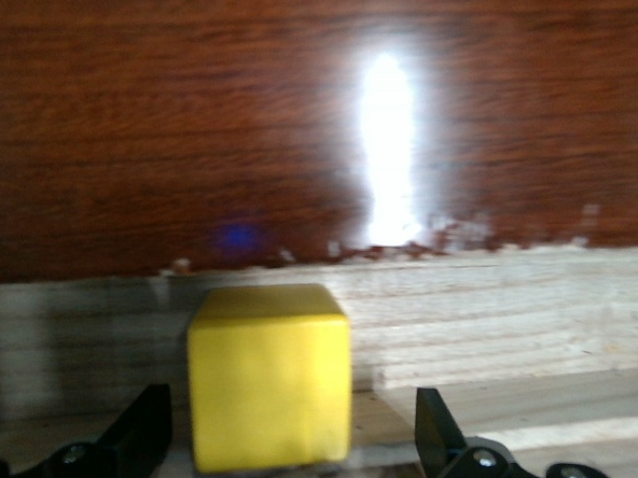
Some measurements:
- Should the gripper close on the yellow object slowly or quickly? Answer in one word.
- Slowly
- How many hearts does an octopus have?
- An octopus has three hearts.
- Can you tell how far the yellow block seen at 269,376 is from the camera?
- 12 cm
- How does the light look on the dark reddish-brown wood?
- There is a bright white glare reflecting off its shiny surface.
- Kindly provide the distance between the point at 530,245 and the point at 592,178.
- 2 cm
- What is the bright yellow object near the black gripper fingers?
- It is a plain yellow block shaped like a cube.
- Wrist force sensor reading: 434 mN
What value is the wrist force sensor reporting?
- 434 mN
